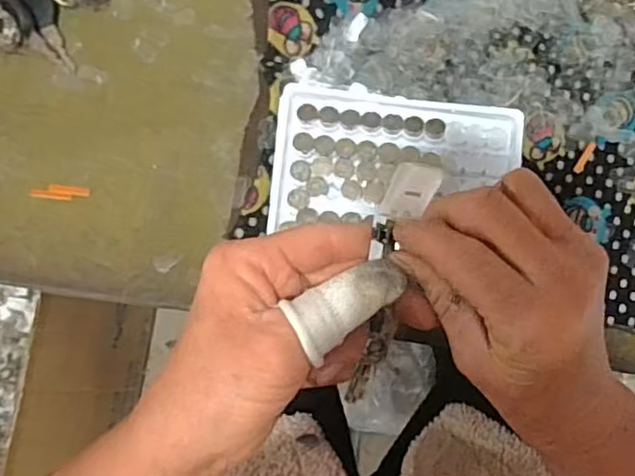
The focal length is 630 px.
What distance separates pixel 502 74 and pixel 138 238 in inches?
9.30

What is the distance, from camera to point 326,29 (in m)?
0.385

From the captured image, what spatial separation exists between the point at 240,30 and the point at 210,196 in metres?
0.104

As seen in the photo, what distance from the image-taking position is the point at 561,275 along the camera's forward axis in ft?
0.744

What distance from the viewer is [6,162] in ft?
1.308

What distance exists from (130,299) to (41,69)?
0.144 metres

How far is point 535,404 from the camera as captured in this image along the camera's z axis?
236 millimetres

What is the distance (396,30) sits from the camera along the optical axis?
15.16 inches

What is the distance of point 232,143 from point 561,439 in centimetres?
24.6

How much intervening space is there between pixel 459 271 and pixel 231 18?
9.65 inches

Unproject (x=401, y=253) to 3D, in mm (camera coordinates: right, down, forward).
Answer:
(38, 7, 267)

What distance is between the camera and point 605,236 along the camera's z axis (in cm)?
35.1

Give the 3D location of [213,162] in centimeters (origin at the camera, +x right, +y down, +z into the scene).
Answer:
(-5.6, -4.3, 38.4)

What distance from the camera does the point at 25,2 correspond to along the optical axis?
40.6cm

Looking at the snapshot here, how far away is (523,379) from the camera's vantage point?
22.8 cm

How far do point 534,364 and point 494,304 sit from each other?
0.027 meters

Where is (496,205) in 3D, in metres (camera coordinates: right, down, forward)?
(0.072, -0.013, 0.239)

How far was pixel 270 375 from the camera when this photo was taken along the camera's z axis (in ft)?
0.815
